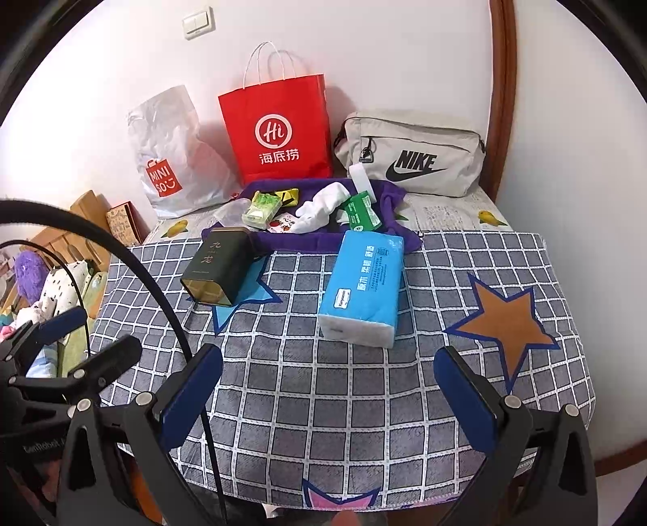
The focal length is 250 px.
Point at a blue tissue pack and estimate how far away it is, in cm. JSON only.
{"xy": [364, 283], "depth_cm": 29.3}
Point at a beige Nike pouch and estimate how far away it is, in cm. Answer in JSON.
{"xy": [413, 154], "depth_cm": 48.0}
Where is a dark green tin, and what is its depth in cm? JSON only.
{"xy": [216, 267], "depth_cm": 33.5}
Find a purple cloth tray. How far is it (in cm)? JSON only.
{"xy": [388, 194], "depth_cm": 47.0}
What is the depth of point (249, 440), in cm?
22.9
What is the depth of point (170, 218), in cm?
57.7
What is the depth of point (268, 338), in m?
0.314
